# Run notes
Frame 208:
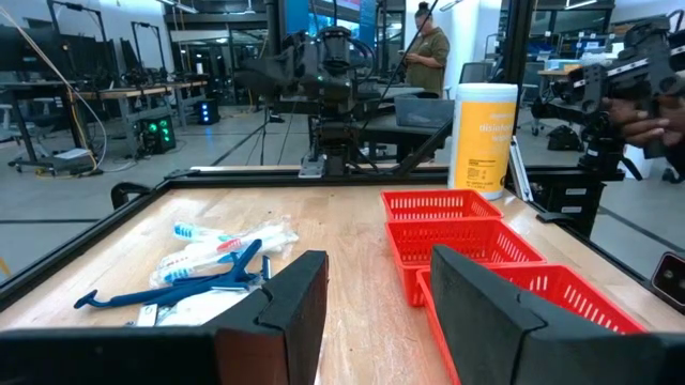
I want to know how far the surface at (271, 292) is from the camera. approx. 7.2 centimeters
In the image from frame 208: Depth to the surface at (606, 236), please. approx. 203.9 centimeters
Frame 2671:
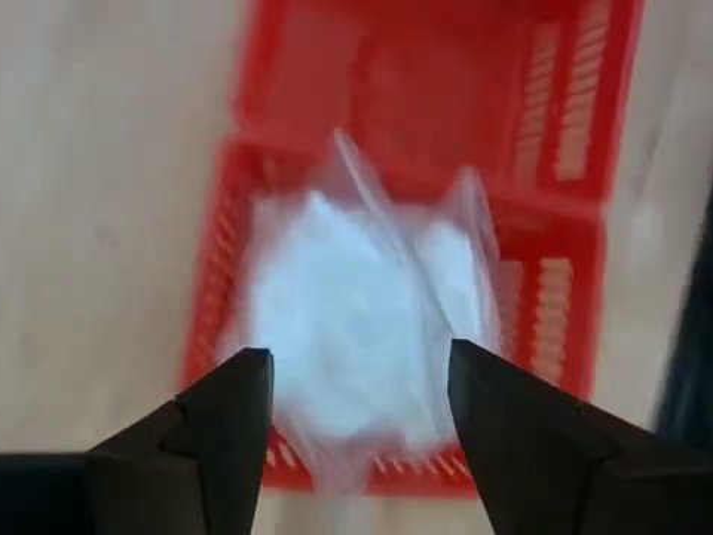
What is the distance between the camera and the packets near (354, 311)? approx. 15.8 centimeters
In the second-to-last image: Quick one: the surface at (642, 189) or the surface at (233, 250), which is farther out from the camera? the surface at (642, 189)
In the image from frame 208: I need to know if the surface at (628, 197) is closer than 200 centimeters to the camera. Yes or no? no
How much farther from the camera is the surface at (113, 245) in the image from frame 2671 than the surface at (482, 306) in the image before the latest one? 11.9 centimeters
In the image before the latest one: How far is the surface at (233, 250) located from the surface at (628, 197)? approx. 313.1 centimeters
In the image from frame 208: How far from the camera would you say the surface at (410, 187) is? approx. 72.1 centimeters
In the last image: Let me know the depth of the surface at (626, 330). approx. 27.6 centimeters
